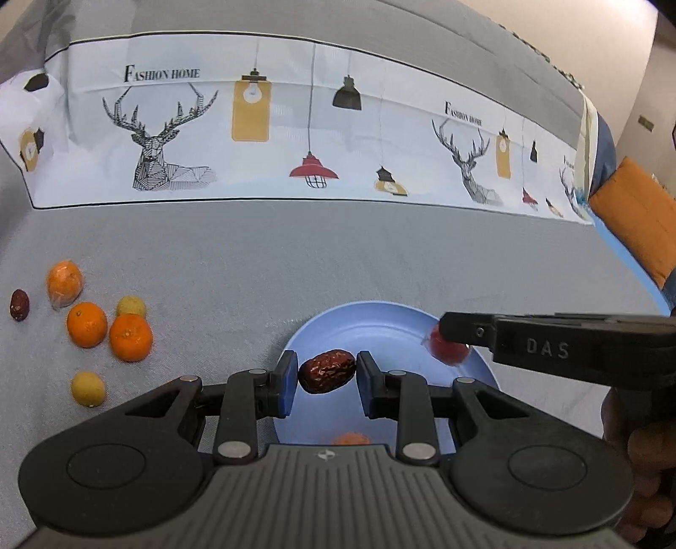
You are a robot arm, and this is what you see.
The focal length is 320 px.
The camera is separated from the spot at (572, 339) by 0.084m.
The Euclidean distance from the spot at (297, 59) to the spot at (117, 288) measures 0.444m.
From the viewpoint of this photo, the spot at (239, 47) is 0.384m away.
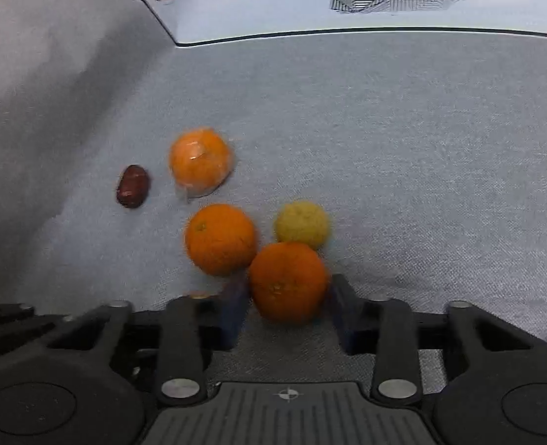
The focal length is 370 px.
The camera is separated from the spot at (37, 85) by 0.214m.
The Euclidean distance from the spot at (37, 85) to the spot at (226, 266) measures 0.193m.
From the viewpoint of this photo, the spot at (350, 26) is 0.270m away.
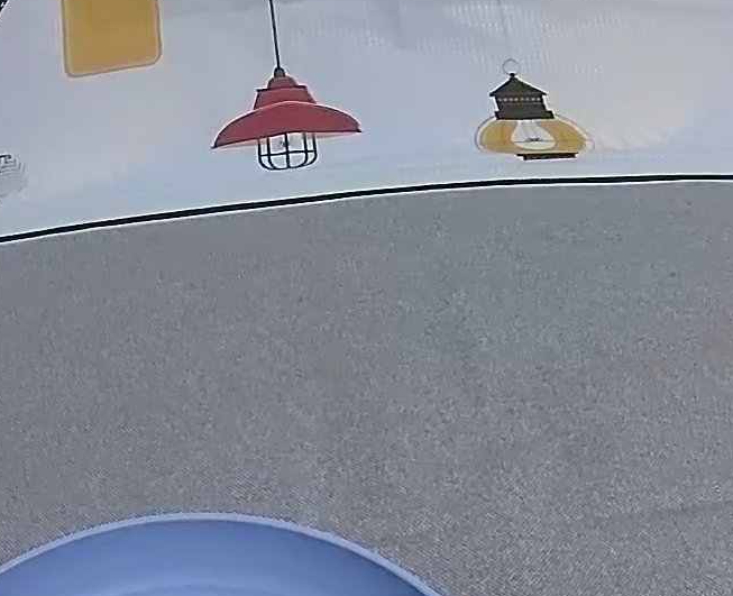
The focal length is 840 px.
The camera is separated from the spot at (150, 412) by 0.315m.
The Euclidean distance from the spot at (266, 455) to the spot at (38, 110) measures 0.294m.
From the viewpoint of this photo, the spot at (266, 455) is 0.297m away.
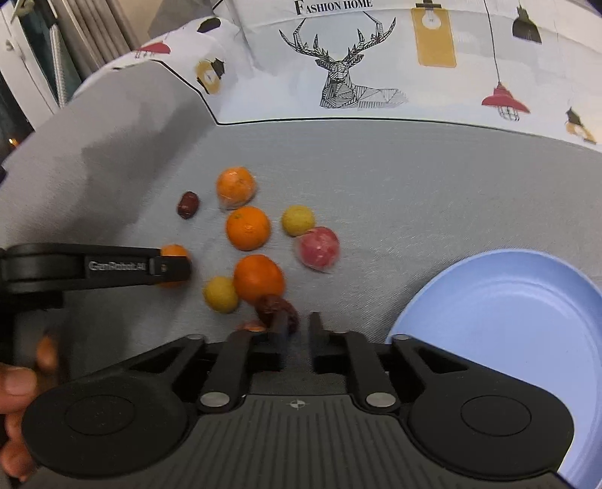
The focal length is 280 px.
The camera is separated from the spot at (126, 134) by 0.247m.
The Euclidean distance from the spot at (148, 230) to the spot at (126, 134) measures 0.113m.
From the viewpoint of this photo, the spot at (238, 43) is 0.391m away.
